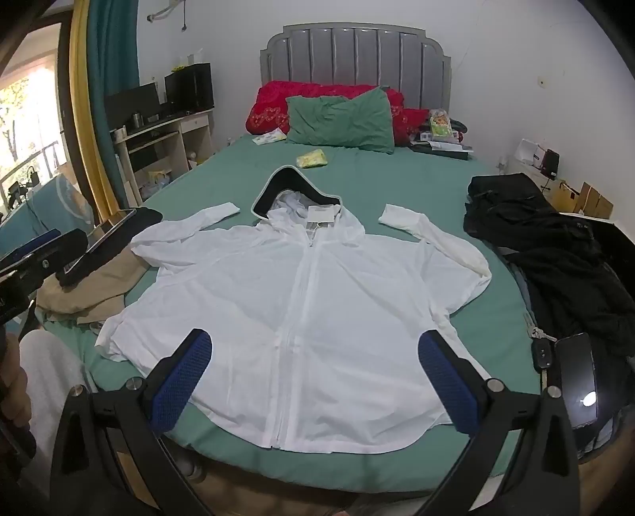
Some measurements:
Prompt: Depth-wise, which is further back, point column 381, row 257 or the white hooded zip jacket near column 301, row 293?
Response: point column 381, row 257

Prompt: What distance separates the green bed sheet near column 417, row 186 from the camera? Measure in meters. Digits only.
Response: 0.753

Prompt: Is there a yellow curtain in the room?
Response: Yes, a yellow curtain hangs on the left side.

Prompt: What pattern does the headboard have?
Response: Vertical slats or grooves

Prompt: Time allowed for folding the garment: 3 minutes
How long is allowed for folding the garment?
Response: 3 minutes

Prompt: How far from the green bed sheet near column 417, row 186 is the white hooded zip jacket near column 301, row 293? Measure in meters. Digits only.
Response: 0.604

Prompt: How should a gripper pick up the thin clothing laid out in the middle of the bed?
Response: Pinch the fabric gently and lift it slowly so it doesn't snag or tear.

